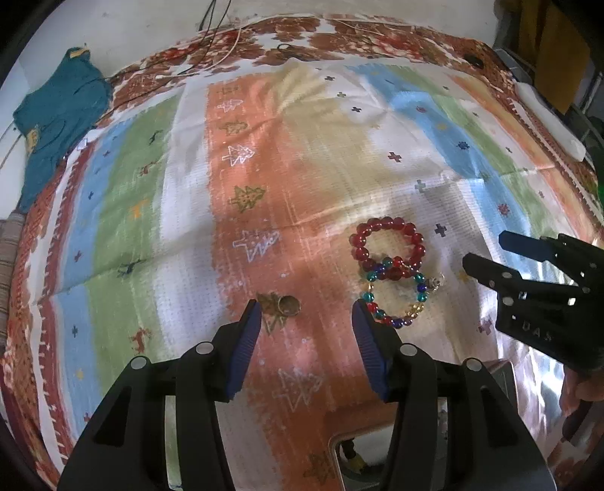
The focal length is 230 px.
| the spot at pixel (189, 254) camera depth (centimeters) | 20.1 |
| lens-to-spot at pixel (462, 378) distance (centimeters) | 5.8 |
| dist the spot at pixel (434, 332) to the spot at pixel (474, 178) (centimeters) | 22.9 |
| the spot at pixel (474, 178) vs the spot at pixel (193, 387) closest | spot at pixel (193, 387) |
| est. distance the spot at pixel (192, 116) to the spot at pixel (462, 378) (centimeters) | 44.3 |
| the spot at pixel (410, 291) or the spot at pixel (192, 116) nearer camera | spot at pixel (410, 291) |
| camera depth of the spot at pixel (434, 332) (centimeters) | 18.2 |
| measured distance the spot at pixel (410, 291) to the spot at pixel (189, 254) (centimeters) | 21.2 |
